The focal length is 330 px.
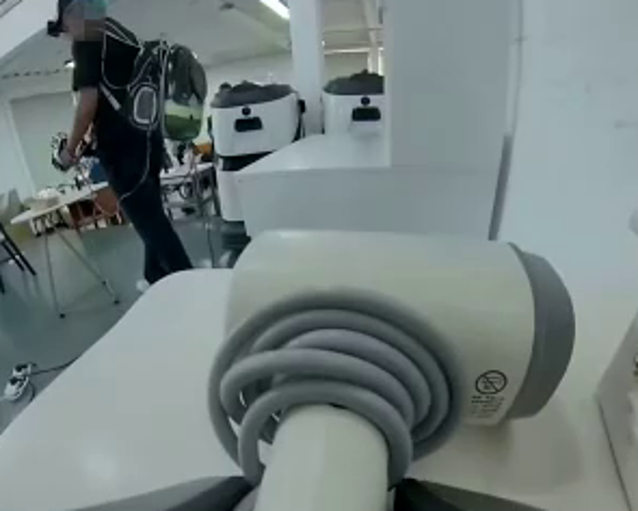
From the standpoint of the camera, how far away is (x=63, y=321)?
171.5 cm

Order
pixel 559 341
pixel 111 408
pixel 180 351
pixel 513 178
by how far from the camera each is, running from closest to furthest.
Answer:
1. pixel 559 341
2. pixel 111 408
3. pixel 180 351
4. pixel 513 178

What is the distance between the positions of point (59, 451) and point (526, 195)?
75.4cm

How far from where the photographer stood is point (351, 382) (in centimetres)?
8.1

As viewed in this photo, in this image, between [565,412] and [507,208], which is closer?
[565,412]

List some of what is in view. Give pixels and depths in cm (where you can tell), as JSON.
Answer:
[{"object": "backpack", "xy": [182, 98]}, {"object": "hair dryer", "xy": [379, 347], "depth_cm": 8.7}]

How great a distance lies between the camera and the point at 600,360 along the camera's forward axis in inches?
6.04

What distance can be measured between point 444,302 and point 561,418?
100 millimetres

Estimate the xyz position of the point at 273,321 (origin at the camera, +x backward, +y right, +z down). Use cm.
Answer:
(-9.2, -1.3, 1.9)

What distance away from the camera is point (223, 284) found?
0.868 feet

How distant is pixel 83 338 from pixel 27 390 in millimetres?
413

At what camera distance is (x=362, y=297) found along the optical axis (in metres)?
0.091

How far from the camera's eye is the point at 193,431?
13.2 cm

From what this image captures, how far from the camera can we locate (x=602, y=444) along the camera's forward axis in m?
0.104

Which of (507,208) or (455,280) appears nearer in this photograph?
(455,280)

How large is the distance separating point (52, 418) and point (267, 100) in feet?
7.016

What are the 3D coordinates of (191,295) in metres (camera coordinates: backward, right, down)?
(-0.255, -0.104, 0.030)

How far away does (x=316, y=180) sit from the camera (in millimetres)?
783
